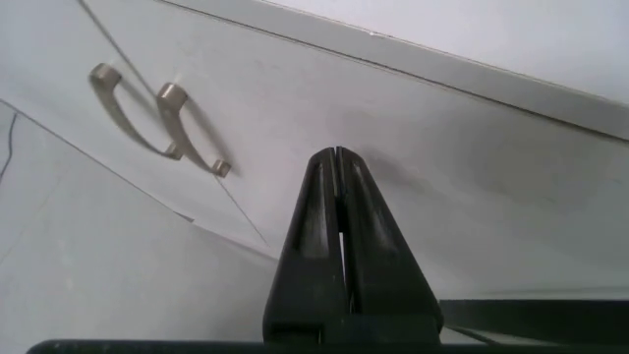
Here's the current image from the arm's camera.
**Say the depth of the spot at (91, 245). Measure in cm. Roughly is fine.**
95 centimetres.

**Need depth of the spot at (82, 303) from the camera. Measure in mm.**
897 millimetres.

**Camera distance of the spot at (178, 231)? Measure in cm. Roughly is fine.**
95 centimetres.

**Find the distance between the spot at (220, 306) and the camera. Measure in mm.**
881 millimetres.

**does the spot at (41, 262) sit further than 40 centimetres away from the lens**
Yes.

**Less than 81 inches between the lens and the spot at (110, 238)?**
Yes.

